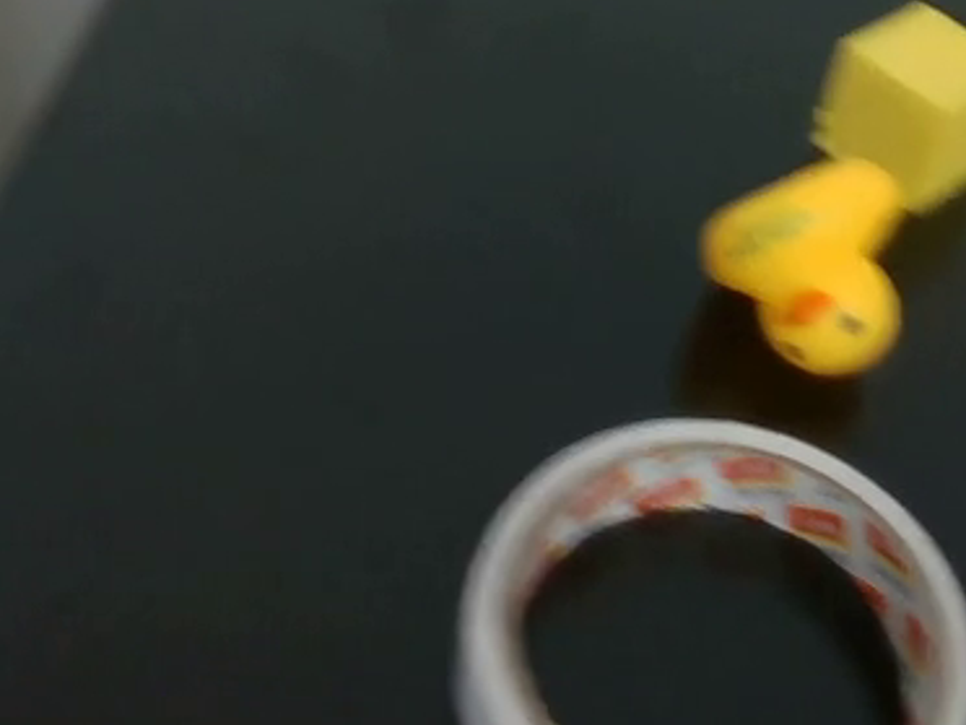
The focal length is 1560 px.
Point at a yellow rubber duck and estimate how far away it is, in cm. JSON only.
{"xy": [795, 245], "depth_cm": 37.4}
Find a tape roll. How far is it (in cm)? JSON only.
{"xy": [658, 466], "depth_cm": 33.4}
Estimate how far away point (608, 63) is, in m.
0.464
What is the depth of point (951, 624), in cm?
31.1
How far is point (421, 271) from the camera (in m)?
0.382
